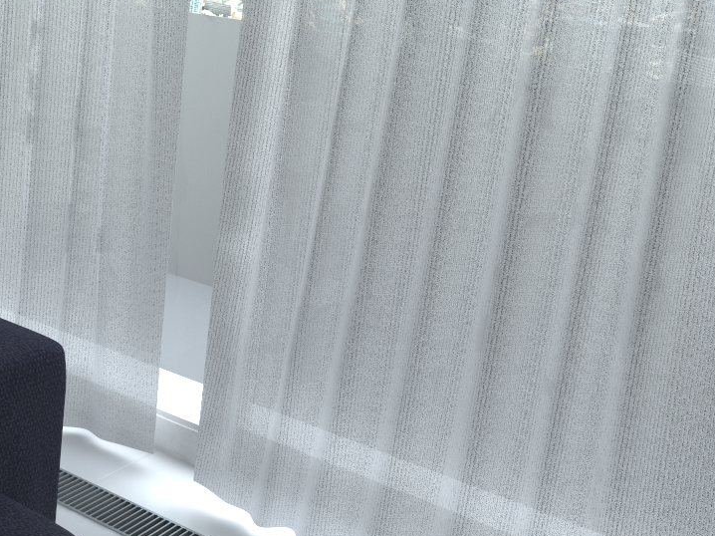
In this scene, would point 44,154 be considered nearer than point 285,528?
No

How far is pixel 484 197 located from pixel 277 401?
0.67m

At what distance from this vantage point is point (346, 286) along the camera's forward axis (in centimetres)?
186

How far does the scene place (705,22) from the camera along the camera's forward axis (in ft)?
4.53

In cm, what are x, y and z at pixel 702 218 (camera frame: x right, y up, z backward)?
(59, 8, -149)

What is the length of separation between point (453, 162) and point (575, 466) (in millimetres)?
610

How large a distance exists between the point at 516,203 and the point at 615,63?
0.97 ft

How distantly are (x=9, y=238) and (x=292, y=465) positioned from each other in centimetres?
103

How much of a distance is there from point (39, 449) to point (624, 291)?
1.09 meters

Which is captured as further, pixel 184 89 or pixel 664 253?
pixel 184 89

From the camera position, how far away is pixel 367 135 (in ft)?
5.83

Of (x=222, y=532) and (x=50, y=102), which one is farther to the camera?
(x=50, y=102)

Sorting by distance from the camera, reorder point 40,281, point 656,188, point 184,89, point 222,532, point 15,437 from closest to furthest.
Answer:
point 656,188, point 15,437, point 222,532, point 184,89, point 40,281

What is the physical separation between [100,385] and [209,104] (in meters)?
0.76

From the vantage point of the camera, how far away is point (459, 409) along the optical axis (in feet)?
5.78

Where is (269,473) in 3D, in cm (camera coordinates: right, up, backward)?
(-19, -45, -197)

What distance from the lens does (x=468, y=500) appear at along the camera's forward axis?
1.73m

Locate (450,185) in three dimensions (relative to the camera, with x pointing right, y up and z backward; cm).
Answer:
(18, 16, -165)

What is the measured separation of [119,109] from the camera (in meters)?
2.08

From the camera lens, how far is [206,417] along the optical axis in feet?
6.74

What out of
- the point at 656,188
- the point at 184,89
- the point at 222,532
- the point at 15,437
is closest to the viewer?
the point at 656,188

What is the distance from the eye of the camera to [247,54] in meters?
1.83

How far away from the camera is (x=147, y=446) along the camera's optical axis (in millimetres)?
2225
